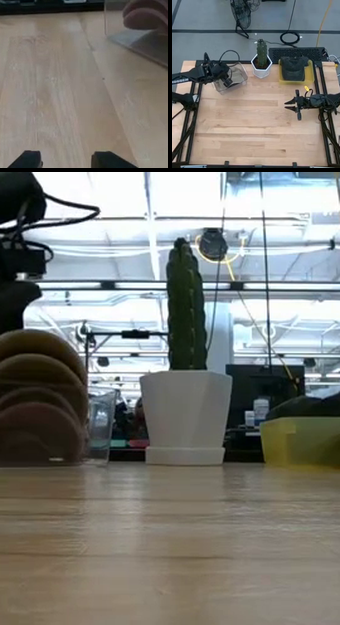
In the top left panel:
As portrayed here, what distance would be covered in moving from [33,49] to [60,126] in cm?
21.0

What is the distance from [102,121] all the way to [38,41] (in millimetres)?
247

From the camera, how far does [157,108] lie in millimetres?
355

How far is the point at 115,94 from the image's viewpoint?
0.378 meters

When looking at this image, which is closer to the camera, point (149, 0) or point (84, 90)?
point (84, 90)

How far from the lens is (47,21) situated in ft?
2.005

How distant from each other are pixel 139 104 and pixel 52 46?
0.205 meters

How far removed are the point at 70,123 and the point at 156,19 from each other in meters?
0.229

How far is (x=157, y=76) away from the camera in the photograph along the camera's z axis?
422 millimetres

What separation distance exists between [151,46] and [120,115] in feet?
0.654

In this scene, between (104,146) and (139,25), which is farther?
(139,25)

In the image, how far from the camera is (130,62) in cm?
45.9

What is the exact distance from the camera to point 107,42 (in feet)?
1.714

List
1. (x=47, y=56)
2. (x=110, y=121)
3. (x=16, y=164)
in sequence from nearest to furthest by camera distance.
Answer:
(x=16, y=164)
(x=110, y=121)
(x=47, y=56)

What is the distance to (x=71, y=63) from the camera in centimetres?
44.6

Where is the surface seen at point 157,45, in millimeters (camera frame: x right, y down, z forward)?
(116, -62, 501)

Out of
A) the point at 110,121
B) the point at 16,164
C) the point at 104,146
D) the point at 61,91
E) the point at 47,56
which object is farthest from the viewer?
the point at 47,56

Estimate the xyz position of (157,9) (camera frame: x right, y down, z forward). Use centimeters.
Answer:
(9.7, -10.0, 42.5)

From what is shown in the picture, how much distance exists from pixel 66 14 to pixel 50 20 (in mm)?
52

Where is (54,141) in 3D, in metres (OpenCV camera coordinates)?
(-0.031, 0.059, 0.293)

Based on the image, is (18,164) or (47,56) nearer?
(18,164)

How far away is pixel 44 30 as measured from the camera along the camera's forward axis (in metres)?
0.564

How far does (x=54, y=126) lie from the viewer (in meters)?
0.315
